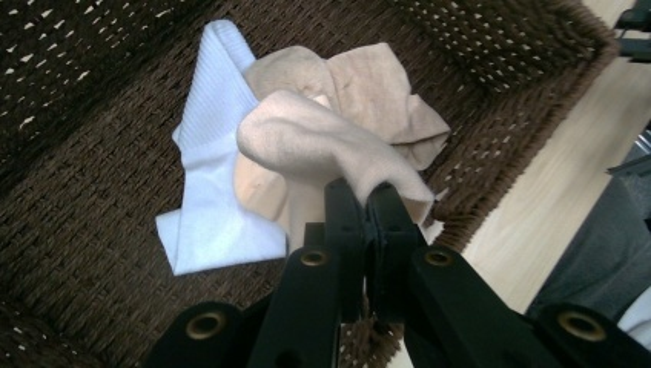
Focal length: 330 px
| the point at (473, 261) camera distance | 12.3 inches. |
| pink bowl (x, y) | Pink bowl not found. |
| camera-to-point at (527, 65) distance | 10.3 inches. |
